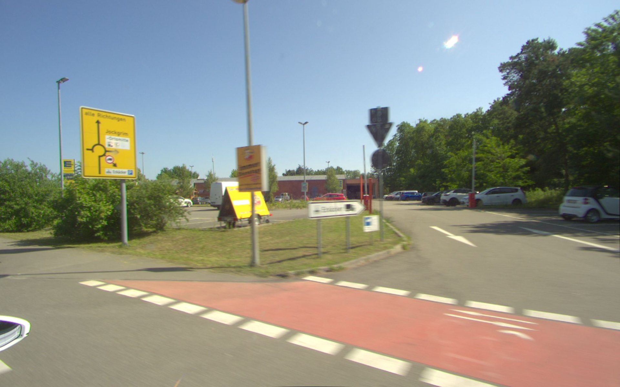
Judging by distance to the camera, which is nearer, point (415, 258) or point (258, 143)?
point (258, 143)

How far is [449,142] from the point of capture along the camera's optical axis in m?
75.5

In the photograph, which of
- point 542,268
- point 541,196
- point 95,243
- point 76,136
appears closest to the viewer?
point 542,268

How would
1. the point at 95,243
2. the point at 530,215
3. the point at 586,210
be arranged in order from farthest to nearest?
1. the point at 530,215
2. the point at 586,210
3. the point at 95,243

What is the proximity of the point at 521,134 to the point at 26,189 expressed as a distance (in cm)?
3435

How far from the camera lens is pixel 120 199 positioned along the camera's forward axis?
13334mm

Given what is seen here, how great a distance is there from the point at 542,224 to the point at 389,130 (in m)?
9.03

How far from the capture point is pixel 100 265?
24.1 ft

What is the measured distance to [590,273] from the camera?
617 centimetres

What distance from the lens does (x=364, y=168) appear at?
22.8 m

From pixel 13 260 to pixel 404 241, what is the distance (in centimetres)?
1038

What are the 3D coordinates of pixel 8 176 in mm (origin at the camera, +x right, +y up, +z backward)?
(-17471, 1263, -18325)

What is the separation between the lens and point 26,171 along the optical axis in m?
18.8

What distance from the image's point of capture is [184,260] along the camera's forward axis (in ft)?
26.4

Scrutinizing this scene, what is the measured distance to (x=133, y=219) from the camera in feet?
44.1

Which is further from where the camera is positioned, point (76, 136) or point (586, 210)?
point (586, 210)

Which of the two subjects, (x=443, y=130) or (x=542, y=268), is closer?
(x=542, y=268)

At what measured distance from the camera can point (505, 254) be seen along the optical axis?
7911mm

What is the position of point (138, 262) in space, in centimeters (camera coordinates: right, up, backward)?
(-417, -148, -768)

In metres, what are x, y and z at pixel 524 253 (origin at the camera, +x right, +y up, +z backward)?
(5.46, -1.31, -8.07)

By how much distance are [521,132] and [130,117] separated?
2764 centimetres

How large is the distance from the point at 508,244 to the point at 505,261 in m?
2.47

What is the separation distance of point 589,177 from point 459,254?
22.5 m
